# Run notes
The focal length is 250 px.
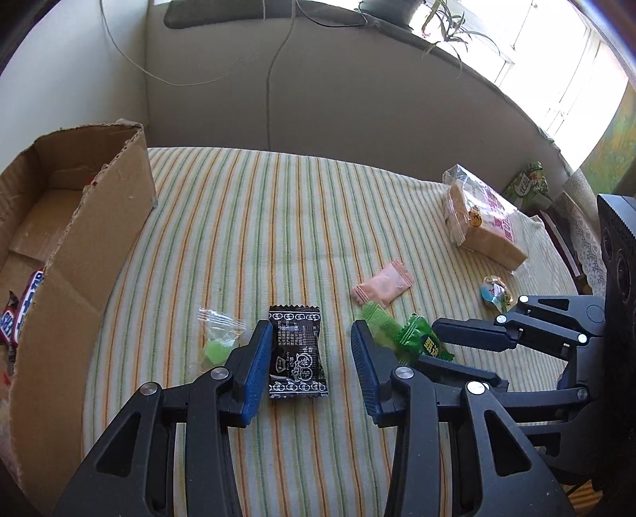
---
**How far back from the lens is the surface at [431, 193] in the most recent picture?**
244 mm.

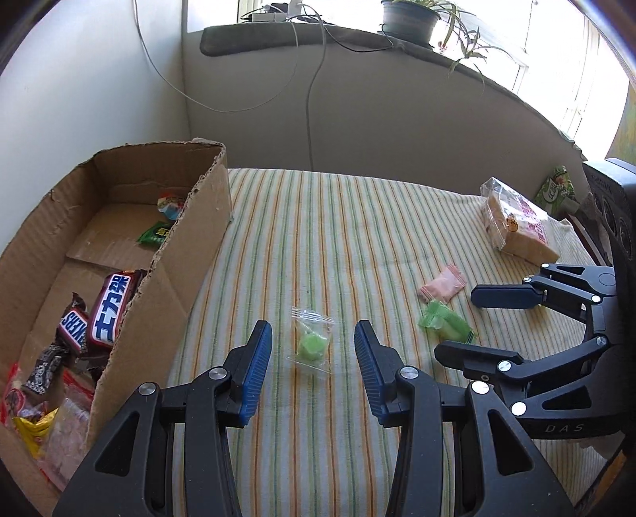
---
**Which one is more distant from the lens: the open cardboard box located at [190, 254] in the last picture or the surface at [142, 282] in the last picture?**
The open cardboard box located at [190, 254] in the last picture.

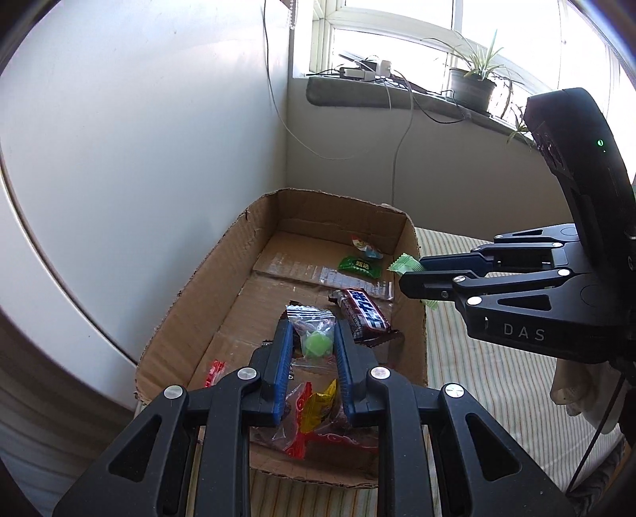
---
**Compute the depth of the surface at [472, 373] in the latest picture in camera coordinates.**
184 mm.

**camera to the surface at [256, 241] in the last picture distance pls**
268 mm.

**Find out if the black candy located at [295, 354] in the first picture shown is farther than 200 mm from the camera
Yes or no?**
No.

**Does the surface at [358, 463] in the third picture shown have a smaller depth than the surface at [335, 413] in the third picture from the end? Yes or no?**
No.

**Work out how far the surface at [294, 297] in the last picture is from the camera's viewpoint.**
240 mm.

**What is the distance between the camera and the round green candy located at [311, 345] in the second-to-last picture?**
122 mm.

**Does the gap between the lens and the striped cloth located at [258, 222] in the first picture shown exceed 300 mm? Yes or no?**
No.

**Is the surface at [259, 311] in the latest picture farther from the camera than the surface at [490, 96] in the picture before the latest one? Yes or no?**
No.

